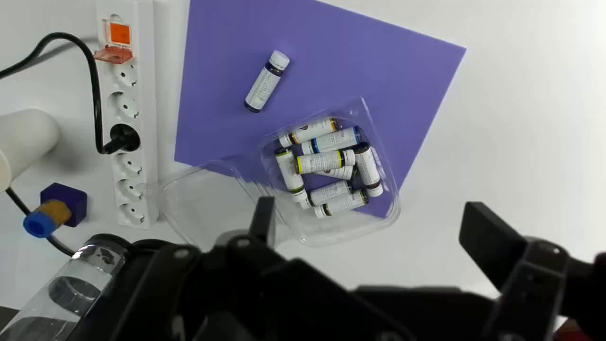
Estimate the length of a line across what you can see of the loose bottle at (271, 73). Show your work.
True span ≈ 8.2 cm
Endpoints: (250, 110), (283, 53)
Span in the image = √((283 − 250)² + (110 − 53)²) = 66 px
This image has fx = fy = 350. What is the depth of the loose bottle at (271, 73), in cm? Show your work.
Distance from the camera = focal length × true span ÷ span in the image = 350 × 8.2 ÷ 66 = 43.5 cm
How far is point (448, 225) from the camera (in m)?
0.539
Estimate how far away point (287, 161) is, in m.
0.469
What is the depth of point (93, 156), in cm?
52.1
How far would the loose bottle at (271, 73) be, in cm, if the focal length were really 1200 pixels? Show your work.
Distance from the camera = focal length × true span ÷ span in the image = 1200 × 8.2 ÷ 66 = 149.1 cm
